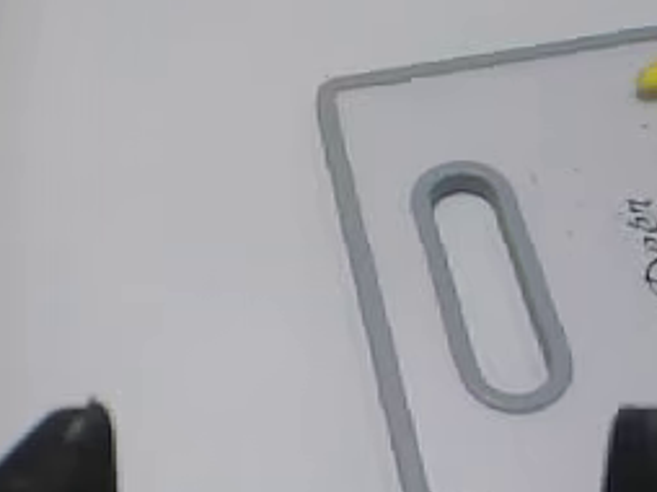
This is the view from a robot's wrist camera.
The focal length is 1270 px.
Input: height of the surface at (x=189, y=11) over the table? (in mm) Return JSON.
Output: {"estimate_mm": 0}
